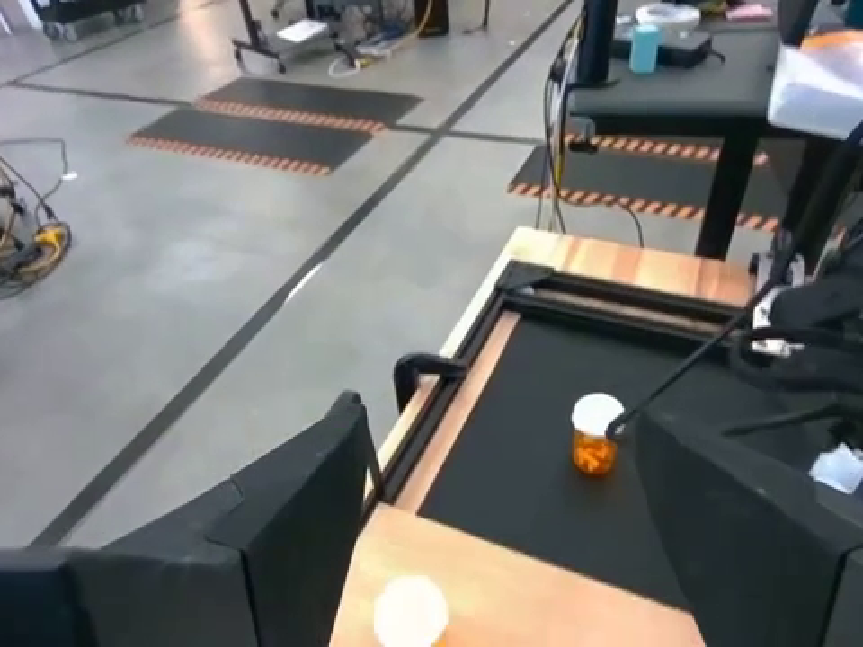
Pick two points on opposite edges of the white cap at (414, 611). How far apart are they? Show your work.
Physical size: about 4.7 cm
Edge pixels: (373, 611), (448, 611)
Size in pixels = 448 - 373 = 75 px
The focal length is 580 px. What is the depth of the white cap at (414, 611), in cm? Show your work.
Distance from the camera = focal length * physical size / size in pixels = 580 * 4.7 / 75 = 36.3 cm
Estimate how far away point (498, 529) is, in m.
0.51
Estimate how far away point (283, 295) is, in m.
2.13
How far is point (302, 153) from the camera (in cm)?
297.5
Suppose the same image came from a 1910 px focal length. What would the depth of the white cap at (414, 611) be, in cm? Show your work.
Distance from the camera = focal length * physical size / size in pixels = 1910 * 4.7 / 75 = 119.7 cm
